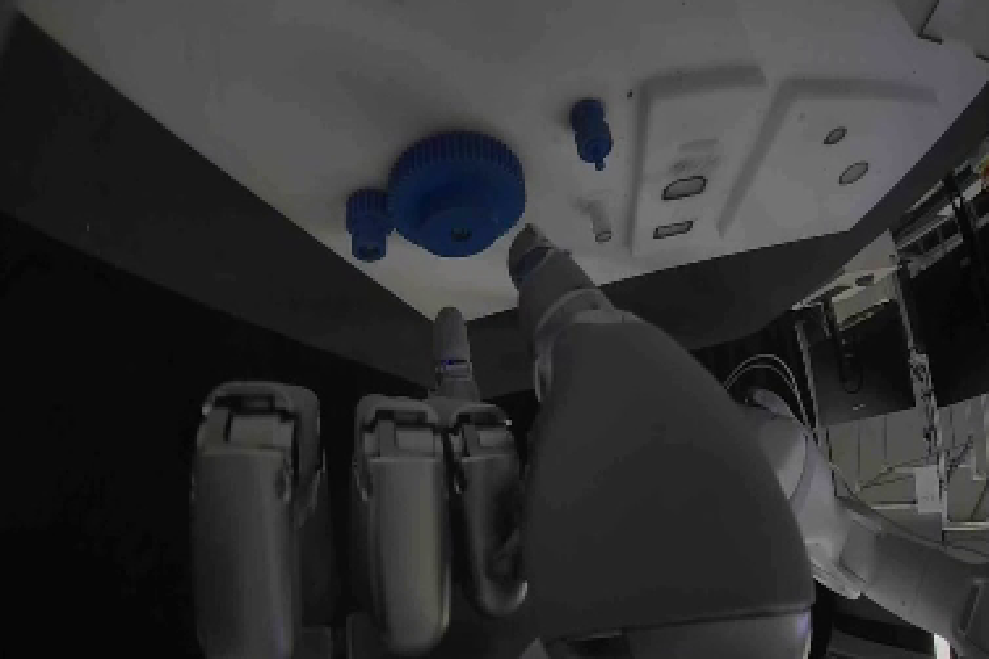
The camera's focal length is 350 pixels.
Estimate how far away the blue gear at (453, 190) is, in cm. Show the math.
Real size ~ 4.7 cm
Edge pixels: (444, 131), (464, 255)
Size in the image = sqrt((464 - 444)**2 + (255 - 131)**2) = 126 px
Depth = focal length * real size / size in the image = 350 * 4.7 / 126 = 13.1 cm
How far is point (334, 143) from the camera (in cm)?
10.9
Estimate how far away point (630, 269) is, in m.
0.260
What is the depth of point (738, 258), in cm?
27.2
